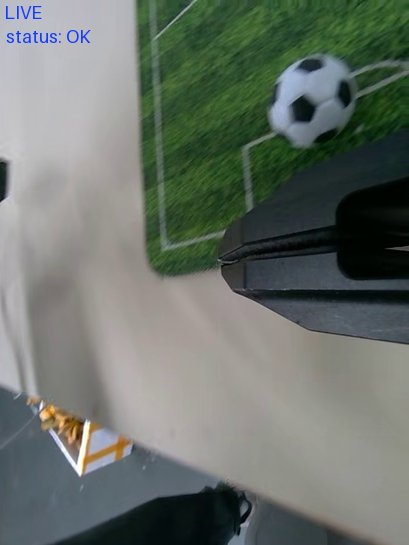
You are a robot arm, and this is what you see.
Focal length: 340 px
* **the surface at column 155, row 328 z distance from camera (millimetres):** 168
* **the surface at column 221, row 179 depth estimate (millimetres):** 134
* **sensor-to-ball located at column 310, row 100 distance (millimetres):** 93
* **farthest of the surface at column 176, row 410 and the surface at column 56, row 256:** surface at column 56, row 256
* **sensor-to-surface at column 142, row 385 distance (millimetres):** 175
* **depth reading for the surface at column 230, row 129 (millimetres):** 131
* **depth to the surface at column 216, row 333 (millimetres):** 141
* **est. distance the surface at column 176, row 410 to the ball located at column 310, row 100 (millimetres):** 137
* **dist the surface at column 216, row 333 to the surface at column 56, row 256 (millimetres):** 154
